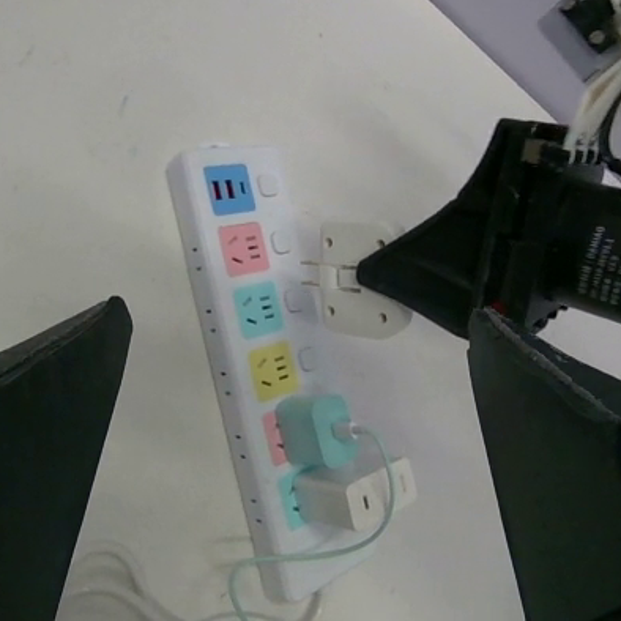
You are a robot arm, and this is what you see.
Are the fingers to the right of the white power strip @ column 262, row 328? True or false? true
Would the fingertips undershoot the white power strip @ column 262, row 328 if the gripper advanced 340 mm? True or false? false
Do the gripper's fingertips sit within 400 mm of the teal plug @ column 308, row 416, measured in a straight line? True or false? true
